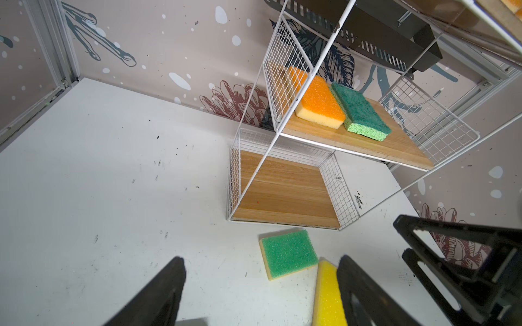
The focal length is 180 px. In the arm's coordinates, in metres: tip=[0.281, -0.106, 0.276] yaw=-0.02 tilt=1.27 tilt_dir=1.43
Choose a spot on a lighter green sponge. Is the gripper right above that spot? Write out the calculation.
Lighter green sponge: at (287, 250)
Going straight down, the gripper lands at: (189, 323)
Error right in the picture ≈ 0.164 m
Error up in the picture ≈ 0.110 m
Picture right, in the arm's axes = (cos(yaw), sin(yaw)) = (cos(-0.02), sin(-0.02)) = (1.000, -0.020)
Picture up, in the arm's axes = (-sin(yaw), cos(yaw)) = (0.020, 1.000)
Move = error right × picture right + error up × picture up = 0.164 × (1.000, -0.020) + 0.110 × (0.020, 1.000) = (0.166, 0.107) m
Target = tip + move = (0.281, -0.106) + (0.166, 0.107) = (0.447, 0.001) m
Length of the move = √(0.166² + 0.107²) = 0.197 m
Lined up (within 0.02 m)? 0.197 ≥ 0.02, so no
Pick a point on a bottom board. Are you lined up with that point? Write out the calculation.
Bottom board: at (287, 197)
Going straight down, the gripper lands at: (189, 323)
Error right in the picture ≈ 0.180 m
Error up in the picture ≈ 0.235 m
Picture right, in the arm's axes = (cos(yaw), sin(yaw)) = (cos(-0.02), sin(-0.02)) = (1.000, -0.020)
Picture up, in the arm's axes = (-sin(yaw), cos(yaw)) = (0.020, 1.000)
Move = error right × picture right + error up × picture up = 0.180 × (1.000, -0.020) + 0.235 × (0.020, 1.000) = (0.185, 0.231) m
Target = tip + move = (0.281, -0.106) + (0.185, 0.231) = (0.466, 0.125) m
Length of the move = √(0.185² + 0.231²) = 0.296 m
Lined up (within 0.02 m)? 0.296 ≥ 0.02, so no
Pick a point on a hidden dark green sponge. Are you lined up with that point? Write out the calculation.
Hidden dark green sponge: at (363, 122)
Going straight down, the gripper lands at: (189, 323)
Error right in the picture ≈ 0.167 m
Error up in the picture ≈ 0.198 m
Picture right, in the arm's axes = (cos(yaw), sin(yaw)) = (cos(-0.02), sin(-0.02)) = (1.000, -0.020)
Picture up, in the arm's axes = (-sin(yaw), cos(yaw)) = (0.020, 1.000)
Move = error right × picture right + error up × picture up = 0.167 × (1.000, -0.020) + 0.198 × (0.020, 1.000) = (0.171, 0.195) m
Target = tip + move = (0.281, -0.106) + (0.171, 0.195) = (0.452, 0.089) m
Length of the move = √(0.171² + 0.195²) = 0.259 m
Lined up (within 0.02 m)? 0.259 ≥ 0.02, so no
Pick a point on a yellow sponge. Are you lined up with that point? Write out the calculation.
Yellow sponge: at (329, 311)
Going straight down, the gripper lands at: (189, 323)
Error right in the picture ≈ 0.239 m
Error up in the picture ≈ 0.020 m
Picture right, in the arm's axes = (cos(yaw), sin(yaw)) = (cos(-0.02), sin(-0.02)) = (1.000, -0.020)
Picture up, in the arm's axes = (-sin(yaw), cos(yaw)) = (0.020, 1.000)
Move = error right × picture right + error up × picture up = 0.239 × (1.000, -0.020) + 0.020 × (0.020, 1.000) = (0.239, 0.015) m
Target = tip + move = (0.281, -0.106) + (0.239, 0.015) = (0.520, -0.091) m
Length of the move = √(0.239² + 0.015²) = 0.239 m
Lined up (within 0.02 m)? 0.239 ≥ 0.02, so no
